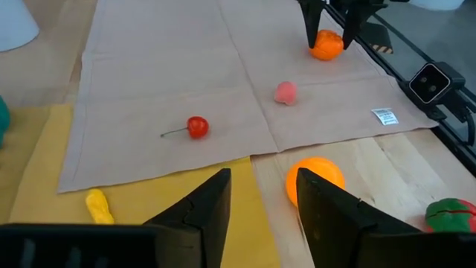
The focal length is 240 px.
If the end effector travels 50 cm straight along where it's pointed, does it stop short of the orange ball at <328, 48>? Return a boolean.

false

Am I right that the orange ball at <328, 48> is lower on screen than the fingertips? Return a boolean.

false

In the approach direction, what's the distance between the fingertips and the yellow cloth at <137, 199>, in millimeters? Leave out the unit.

99

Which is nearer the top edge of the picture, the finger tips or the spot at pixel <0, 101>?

the spot at pixel <0, 101>

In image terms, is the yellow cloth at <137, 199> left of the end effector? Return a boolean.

true

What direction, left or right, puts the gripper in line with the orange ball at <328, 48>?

right

